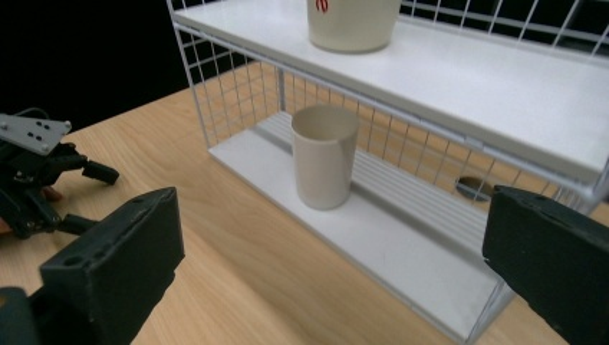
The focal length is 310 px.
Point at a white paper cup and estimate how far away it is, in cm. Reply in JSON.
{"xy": [323, 124], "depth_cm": 36.0}
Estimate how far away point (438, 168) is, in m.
0.44
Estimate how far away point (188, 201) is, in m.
0.41
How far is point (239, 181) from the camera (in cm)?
43.2
